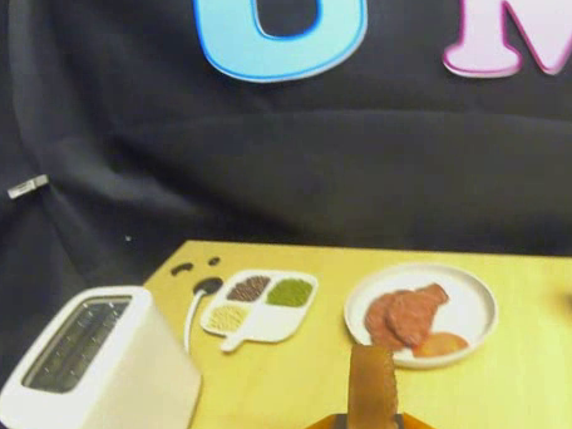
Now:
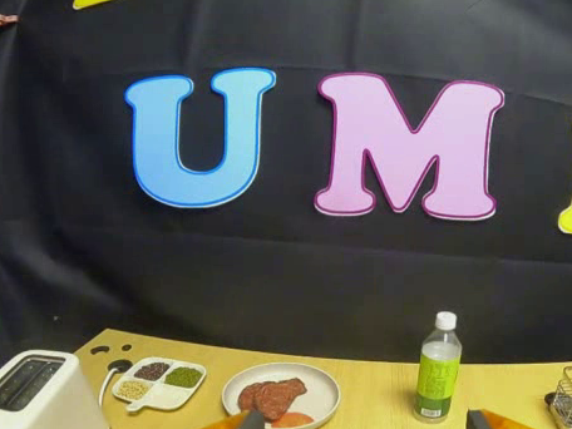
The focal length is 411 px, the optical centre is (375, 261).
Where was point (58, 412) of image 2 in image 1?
[129, 377]
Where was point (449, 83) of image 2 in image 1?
out of view
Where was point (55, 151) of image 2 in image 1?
[101, 52]
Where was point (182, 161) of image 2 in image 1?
[264, 28]
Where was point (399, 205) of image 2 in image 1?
[550, 65]
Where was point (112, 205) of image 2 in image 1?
[180, 96]
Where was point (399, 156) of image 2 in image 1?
[545, 10]
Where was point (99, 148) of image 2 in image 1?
[156, 39]
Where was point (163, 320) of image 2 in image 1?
[257, 221]
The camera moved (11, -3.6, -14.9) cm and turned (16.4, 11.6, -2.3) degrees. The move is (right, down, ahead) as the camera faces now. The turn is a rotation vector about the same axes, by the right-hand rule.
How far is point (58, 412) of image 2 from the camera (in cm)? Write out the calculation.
Match in image 1: (129, 377)
Lens distortion: too large to triangulate
Estimated depth ≈ 36.0 cm
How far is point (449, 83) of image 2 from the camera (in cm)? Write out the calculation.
Match in image 1: out of view, so can't triangulate
Estimated depth ≈ 69.7 cm
